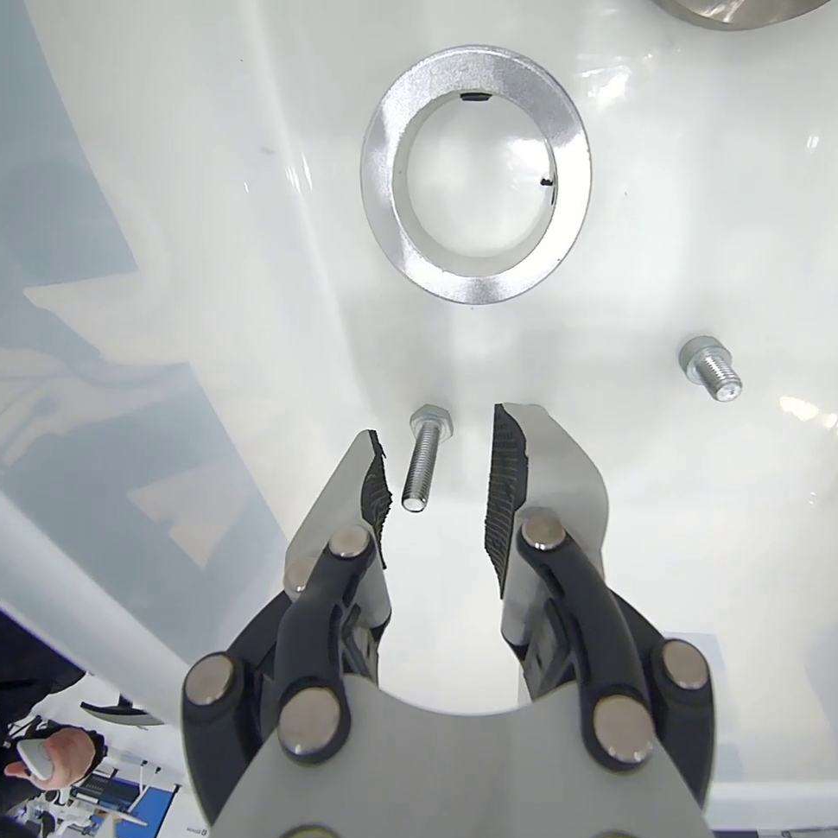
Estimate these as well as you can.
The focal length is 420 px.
1. For a two-finger grasp, how wide is the threaded metal bolt located at (x=705, y=362)?
Looks like 1.3 cm.
2. Which one is closer up, the threaded metal bolt located at (x=705, y=362) or the threaded steel bolt located at (x=433, y=426)?
The threaded metal bolt, it seems.
